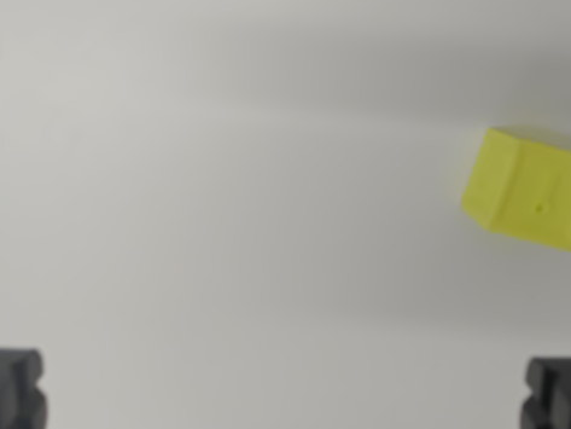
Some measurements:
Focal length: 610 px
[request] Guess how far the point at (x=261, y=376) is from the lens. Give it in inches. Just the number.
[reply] 16.9
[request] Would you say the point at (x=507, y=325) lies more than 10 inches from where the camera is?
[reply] yes
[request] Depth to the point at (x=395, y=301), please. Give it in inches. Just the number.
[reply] 16.5
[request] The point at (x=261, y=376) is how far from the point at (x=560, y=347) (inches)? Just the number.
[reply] 8.3
